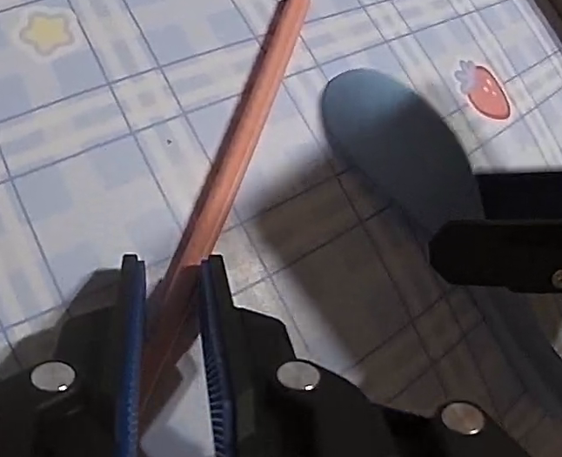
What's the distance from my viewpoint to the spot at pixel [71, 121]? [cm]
13.1 centimeters, roughly.
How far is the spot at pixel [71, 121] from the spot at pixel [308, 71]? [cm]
Estimated: 7.7 centimeters.
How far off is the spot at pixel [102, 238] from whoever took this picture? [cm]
12.8 centimeters or so.
